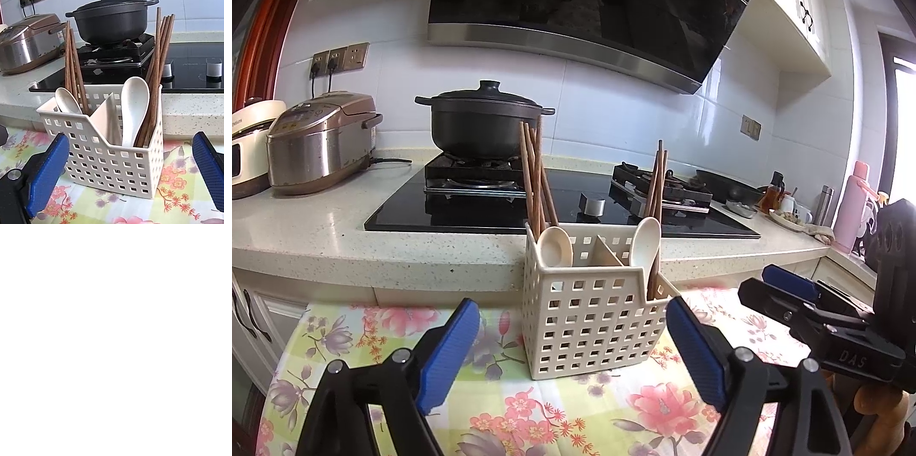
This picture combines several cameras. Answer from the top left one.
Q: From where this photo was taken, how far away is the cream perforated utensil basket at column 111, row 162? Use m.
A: The depth of the cream perforated utensil basket at column 111, row 162 is 0.227 m.
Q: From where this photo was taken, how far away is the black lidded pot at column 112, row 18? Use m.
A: The depth of the black lidded pot at column 112, row 18 is 0.486 m.
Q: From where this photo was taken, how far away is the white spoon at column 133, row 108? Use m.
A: The depth of the white spoon at column 133, row 108 is 0.239 m.
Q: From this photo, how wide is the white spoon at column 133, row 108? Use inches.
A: The white spoon at column 133, row 108 has a width of 1.2 in.
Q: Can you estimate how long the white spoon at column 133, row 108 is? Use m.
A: The longest visible dimension of the white spoon at column 133, row 108 is 0.077 m.
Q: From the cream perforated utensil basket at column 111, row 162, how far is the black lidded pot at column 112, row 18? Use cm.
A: The vector from the cream perforated utensil basket at column 111, row 162 to the black lidded pot at column 112, row 18 has a length of 37.8 cm.
